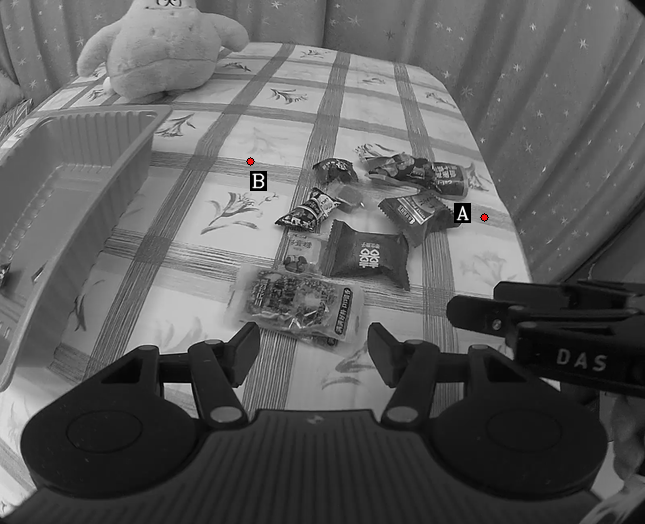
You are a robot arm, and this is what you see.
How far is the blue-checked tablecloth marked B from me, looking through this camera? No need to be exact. around 0.28 m
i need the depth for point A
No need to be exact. around 0.27 m
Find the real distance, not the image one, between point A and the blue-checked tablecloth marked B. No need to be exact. around 0.24 m
